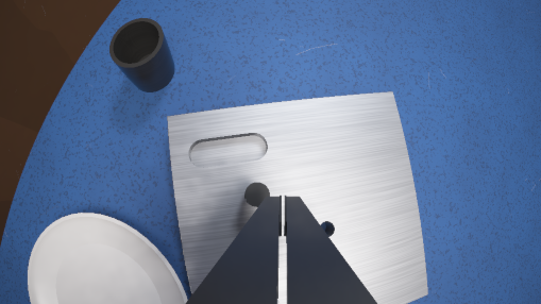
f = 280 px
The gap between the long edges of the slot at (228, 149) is 1.8 centimeters.
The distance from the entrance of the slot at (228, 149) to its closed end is 0.8 centimeters.
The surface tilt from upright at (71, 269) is 90°.
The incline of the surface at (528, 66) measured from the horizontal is 0°.
